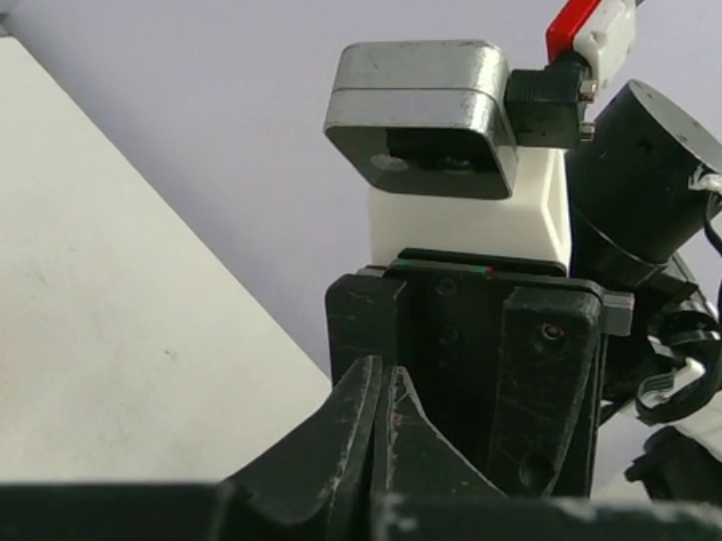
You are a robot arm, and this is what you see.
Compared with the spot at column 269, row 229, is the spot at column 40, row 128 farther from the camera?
No
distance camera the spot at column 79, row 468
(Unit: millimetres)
508 mm
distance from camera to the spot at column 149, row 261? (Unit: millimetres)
715 mm
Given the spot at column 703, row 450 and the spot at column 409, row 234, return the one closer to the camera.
The spot at column 409, row 234
